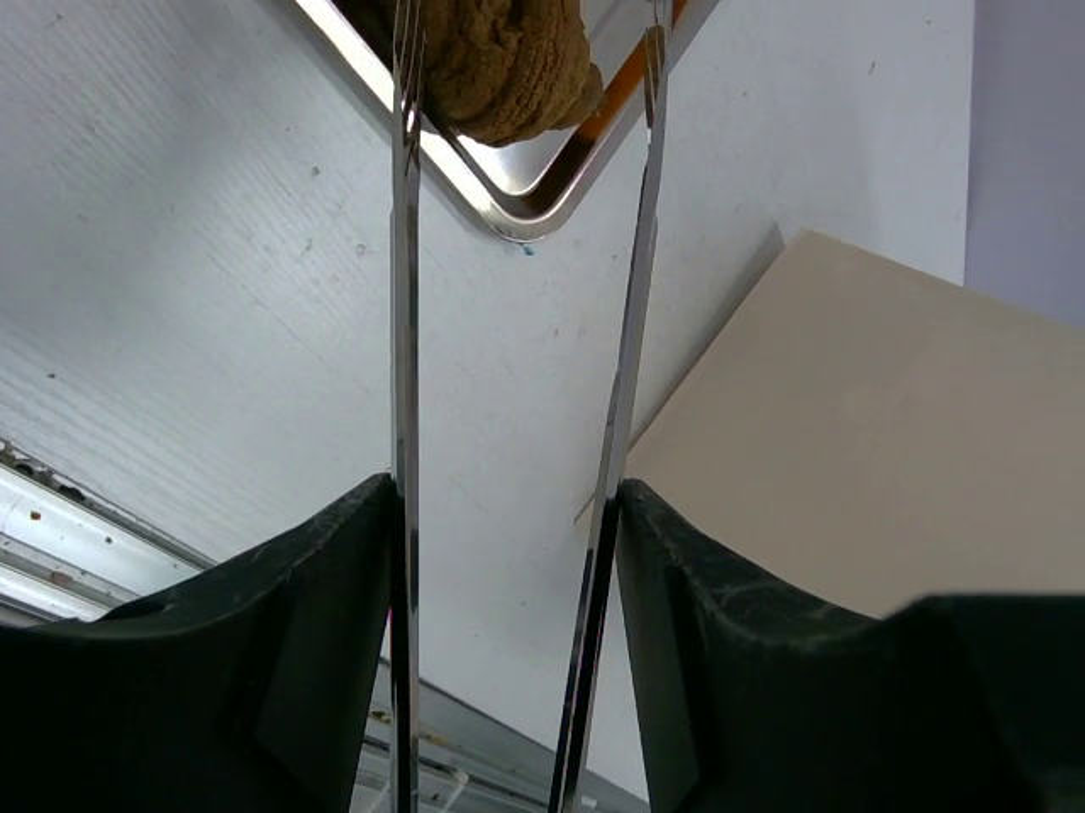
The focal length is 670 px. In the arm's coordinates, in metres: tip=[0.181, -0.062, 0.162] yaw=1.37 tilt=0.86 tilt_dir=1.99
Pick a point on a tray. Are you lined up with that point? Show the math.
Tray: pixel (526, 187)
Spot straight below the gripper: (243, 334)
Error right in the image ≈ 0.139 m
Error up in the image ≈ 0.044 m
Image right, in the arm's axes = (cos(yaw), sin(yaw)) = (cos(1.37), sin(1.37)) = (0.199, 0.980)
Image up, in the arm's axes = (-sin(yaw), cos(yaw)) = (-0.980, 0.199)
Move = error right · image right + error up · image up = 0.139 · (0.199, 0.980) + 0.044 · (-0.980, 0.199) = (-0.015, 0.145) m
New position = tip + move = (0.181, -0.062) + (-0.015, 0.145) = (0.166, 0.083) m
Length of the move = √((-0.015)² + 0.145²) = 0.146 m
Lined up (within 0.02 m)? 0.146 ≥ 0.02, so no
